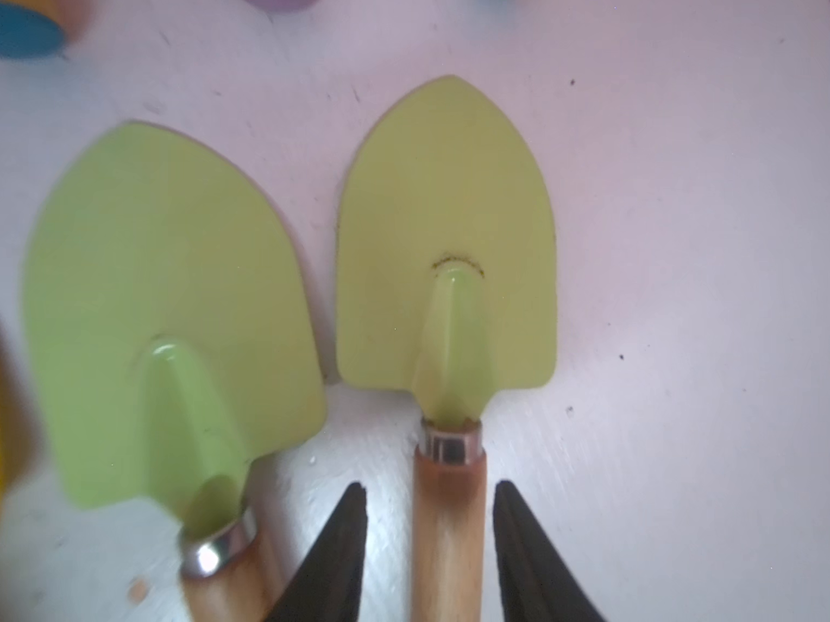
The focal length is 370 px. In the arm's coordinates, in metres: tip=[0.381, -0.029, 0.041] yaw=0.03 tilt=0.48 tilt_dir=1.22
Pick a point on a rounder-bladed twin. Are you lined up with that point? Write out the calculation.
Rounder-bladed twin: at (167, 308)
Spot straight below the gripper: (427, 488)
Error right in the image: about -0.074 m
Error up in the image: about 0.046 m
Image right, in the arm's axes = (cos(yaw), sin(yaw)) = (cos(0.03), sin(0.03)) = (1.000, 0.030)
Image up, in the arm's axes = (-sin(yaw), cos(yaw)) = (-0.030, 1.000)
Move = error right * image right + error up * image up = -0.074 * (1.000, 0.030) + 0.046 * (-0.030, 1.000) = (-0.075, 0.044) m
Goal = tip + move = (0.381, -0.029) + (-0.075, 0.044) = (0.306, 0.015) m
Length of the move = sqrt((-0.075)^2 + 0.044^2) = 0.087 m
Lined up (within 0.02 m)? 0.087 >= 0.02, so no
